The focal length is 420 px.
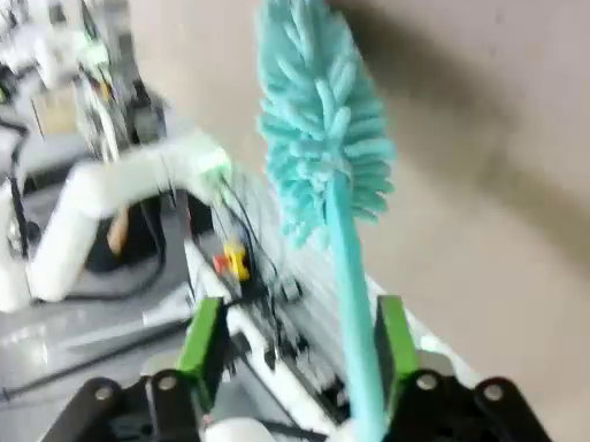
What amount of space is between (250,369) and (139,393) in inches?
42.35

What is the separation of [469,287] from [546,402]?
126 millimetres

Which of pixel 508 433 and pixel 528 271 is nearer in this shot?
pixel 508 433

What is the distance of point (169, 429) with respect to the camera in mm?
85

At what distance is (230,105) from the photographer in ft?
2.00

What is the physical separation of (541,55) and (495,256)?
0.16 meters

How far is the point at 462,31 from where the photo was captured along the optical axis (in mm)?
254

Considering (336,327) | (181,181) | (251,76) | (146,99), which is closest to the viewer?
(251,76)

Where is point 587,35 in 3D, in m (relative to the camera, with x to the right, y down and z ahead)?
(0.169, -0.106, 0.180)

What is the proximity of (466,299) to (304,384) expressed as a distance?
2.134 feet

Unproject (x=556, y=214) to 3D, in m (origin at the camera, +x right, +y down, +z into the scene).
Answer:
(0.176, -0.004, 0.242)

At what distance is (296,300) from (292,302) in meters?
0.01

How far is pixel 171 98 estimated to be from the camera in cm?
84.1

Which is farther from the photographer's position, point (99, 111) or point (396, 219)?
point (99, 111)

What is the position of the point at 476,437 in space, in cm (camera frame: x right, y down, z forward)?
(4.6, 5.5, 8.8)

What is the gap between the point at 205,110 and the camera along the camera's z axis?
70.4 cm

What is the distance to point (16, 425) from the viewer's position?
7.882 ft

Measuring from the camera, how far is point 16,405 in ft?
8.35

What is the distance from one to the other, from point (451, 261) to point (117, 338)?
358.9cm

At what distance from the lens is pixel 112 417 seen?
0.09 m

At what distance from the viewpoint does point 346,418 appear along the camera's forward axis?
84.9 cm

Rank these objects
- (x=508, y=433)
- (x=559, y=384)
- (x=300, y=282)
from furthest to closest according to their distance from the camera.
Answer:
(x=300, y=282) → (x=559, y=384) → (x=508, y=433)

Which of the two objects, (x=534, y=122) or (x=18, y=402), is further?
(x=18, y=402)
